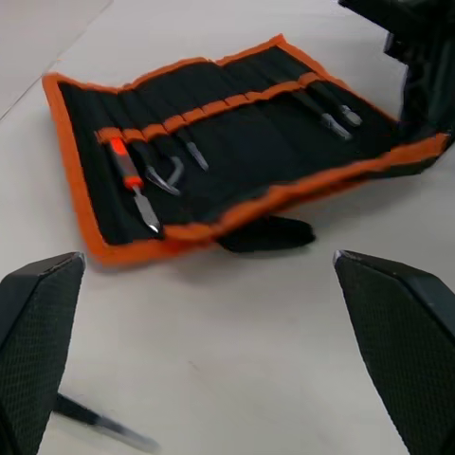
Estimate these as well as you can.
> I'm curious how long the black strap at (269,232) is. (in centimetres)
approx. 4.5 cm
